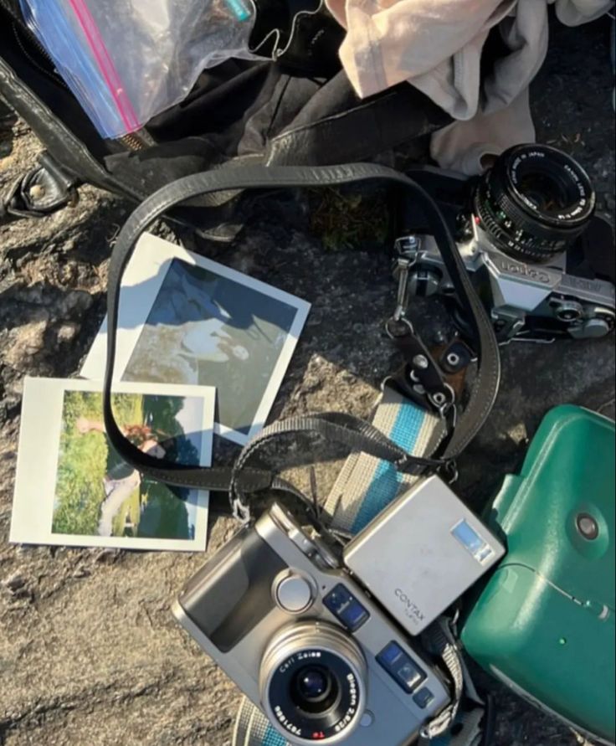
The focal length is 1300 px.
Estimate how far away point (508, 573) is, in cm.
63.6
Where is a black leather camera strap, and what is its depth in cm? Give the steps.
Position in the image: (300, 424)
Endpoints: (110, 294), (498, 361)
Size in the image = sqrt((498 - 110)^2 + (361 - 294)^2) = 394 px
Actual size: about 19.3 cm
Distance from the camera = focal length * actual size / size in the image = 1300 * 19.3 / 394 = 63.7 cm
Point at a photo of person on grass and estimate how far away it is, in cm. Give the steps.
Position in the image: (117, 481)
Endpoints: (85, 533), (166, 396)
Size in the image = sqrt((166 - 85)^2 + (533 - 396)^2) = 159 px
Actual size: about 8.2 cm
Distance from the camera = focal length * actual size / size in the image = 1300 * 8.2 / 159 = 67.0 cm
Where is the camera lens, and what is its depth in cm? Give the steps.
Position in the image: (534, 203)
Endpoints: (485, 232), (585, 172)
Size in the image = sqrt((585 - 485)^2 + (232 - 172)^2) = 117 px
Actual size: about 5.7 cm
Distance from the camera = focal length * actual size / size in the image = 1300 * 5.7 / 117 = 63.3 cm
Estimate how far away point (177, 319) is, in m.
0.676
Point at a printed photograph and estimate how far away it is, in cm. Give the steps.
Position in the image: (204, 332)
Endpoints: (122, 290), (283, 374)
Size in the image = sqrt((283 - 122)^2 + (374 - 290)^2) = 182 px
Actual size: about 9.5 cm
Distance from the camera = focal length * actual size / size in the image = 1300 * 9.5 / 182 = 67.9 cm
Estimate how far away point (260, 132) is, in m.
0.639
